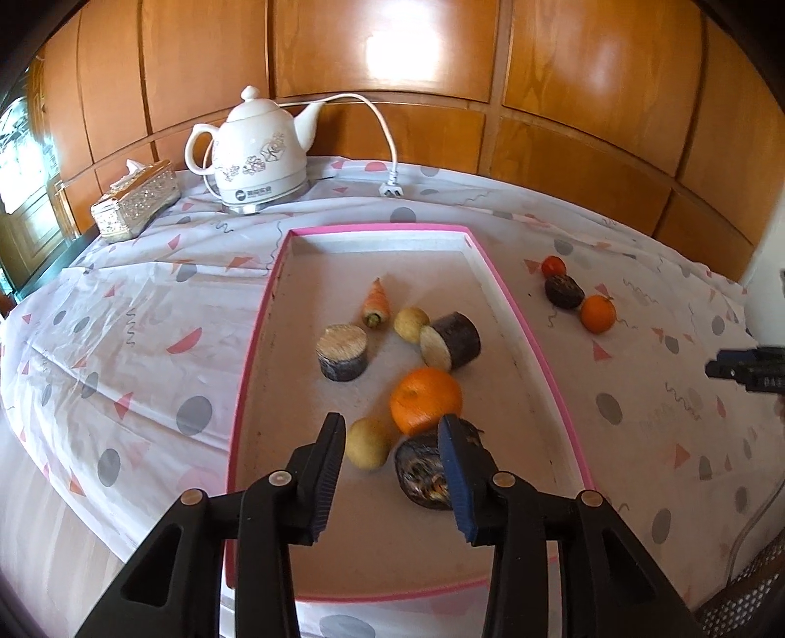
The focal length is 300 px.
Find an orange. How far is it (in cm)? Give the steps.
Position in the image: (426, 400)
Edge pixels: (390, 414), (457, 382)
Apparent span = sqrt((457 - 390)^2 + (414 - 382)^2) = 74 px
Physical span: about 4.0 cm
Depth = focal length * physical span / apparent span = 300 * 4.0 / 74 = 16.2 cm
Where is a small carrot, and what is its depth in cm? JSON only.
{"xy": [377, 307], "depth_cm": 21.5}
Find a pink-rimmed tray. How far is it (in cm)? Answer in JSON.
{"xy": [255, 344], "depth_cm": 18.3}
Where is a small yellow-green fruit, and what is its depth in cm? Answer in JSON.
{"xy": [367, 444], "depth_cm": 14.7}
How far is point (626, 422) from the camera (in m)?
0.183
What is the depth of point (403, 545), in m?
0.130
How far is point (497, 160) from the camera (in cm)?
41.3
